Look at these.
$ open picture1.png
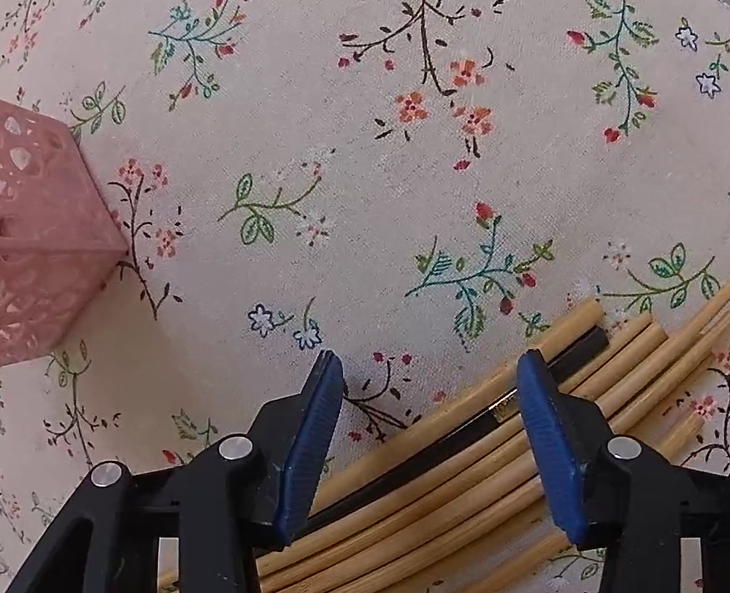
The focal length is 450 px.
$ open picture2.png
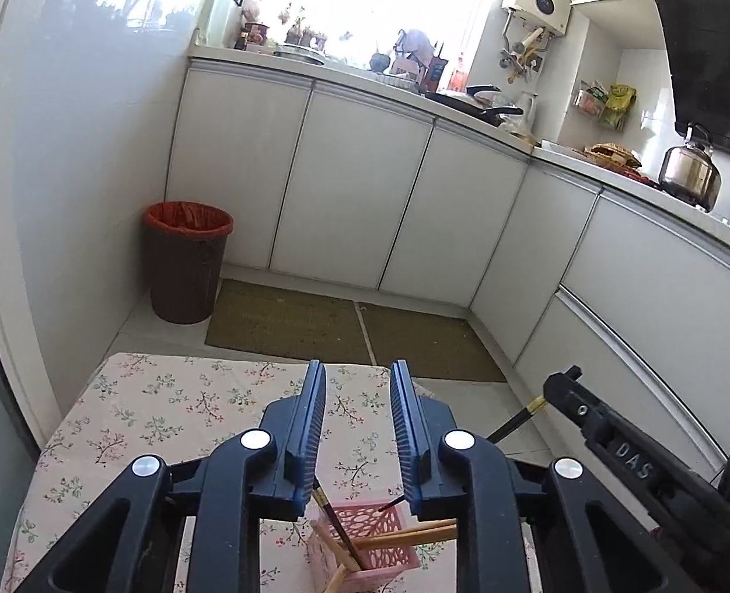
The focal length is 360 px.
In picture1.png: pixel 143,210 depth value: 14.3 centimetres.
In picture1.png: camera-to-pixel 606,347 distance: 12.1 centimetres.
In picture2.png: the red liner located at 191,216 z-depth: 98.4 centimetres.
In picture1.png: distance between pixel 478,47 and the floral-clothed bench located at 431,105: 2.5 centimetres.
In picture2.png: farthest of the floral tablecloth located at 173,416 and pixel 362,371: Pixel 362,371.
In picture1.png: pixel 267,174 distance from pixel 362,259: 4.0 centimetres.
